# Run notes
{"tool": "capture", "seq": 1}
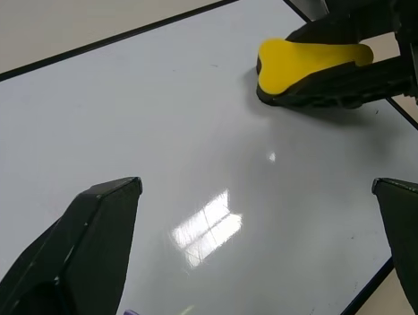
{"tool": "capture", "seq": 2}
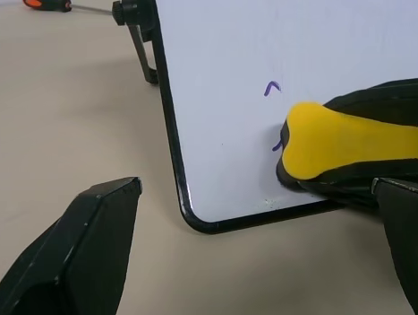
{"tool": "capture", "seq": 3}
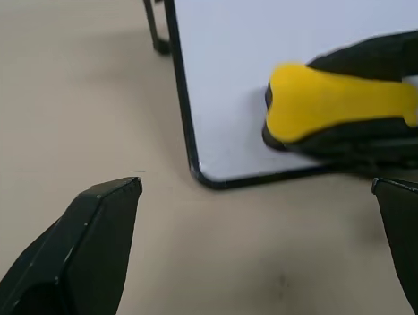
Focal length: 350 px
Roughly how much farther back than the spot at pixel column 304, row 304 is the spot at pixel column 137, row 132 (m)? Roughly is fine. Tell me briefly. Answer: Just about 0.09 meters.
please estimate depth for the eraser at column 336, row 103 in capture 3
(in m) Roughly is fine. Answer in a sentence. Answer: The camera is 0.15 meters from the eraser at column 336, row 103 in capture 3.
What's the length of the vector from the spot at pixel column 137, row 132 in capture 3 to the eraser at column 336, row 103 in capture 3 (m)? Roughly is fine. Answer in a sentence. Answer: The distance is about 0.11 meters.
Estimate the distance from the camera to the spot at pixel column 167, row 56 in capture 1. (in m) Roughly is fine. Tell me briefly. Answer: Close to 0.22 meters.
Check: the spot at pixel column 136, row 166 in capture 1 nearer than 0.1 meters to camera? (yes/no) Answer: No.
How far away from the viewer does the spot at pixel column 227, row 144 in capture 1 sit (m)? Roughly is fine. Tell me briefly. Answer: Close to 0.20 meters.
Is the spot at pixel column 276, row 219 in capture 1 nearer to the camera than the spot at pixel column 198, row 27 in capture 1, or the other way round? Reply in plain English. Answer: Looks like the spot at pixel column 276, row 219 in capture 1.
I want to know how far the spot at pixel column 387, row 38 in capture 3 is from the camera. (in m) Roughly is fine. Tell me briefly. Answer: Approximately 0.14 meters.
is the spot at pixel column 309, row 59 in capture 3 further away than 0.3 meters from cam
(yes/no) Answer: No.
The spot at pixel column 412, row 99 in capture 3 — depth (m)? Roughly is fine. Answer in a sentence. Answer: It's 0.15 meters away.
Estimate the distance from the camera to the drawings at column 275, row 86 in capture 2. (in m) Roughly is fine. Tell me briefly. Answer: 0.18 meters from the camera.
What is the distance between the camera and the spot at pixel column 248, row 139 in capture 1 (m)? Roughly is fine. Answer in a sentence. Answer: The camera is 0.20 meters from the spot at pixel column 248, row 139 in capture 1.
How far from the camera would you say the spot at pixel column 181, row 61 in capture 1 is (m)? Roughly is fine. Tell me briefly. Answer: Somewhere near 0.22 meters.
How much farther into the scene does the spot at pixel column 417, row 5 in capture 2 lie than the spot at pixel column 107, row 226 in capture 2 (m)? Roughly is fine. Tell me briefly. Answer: 0.12 meters, approximately.
